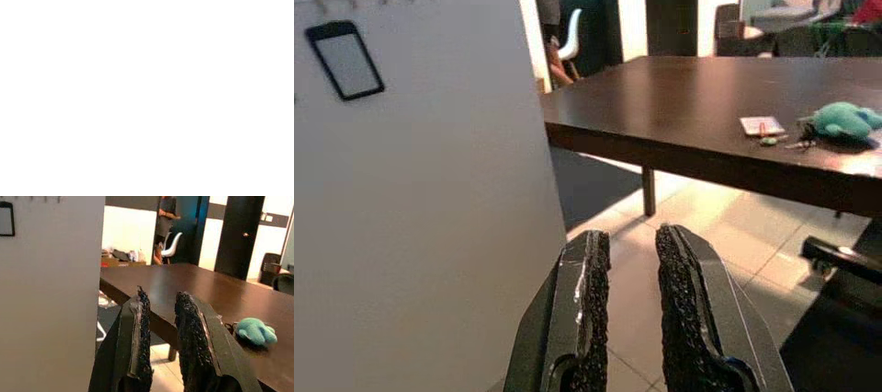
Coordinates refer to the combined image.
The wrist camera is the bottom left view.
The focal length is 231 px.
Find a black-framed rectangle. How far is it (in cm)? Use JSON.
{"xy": [2, 217], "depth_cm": 62.1}
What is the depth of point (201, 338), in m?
0.08
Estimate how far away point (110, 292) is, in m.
0.80
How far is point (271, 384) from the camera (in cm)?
40.0
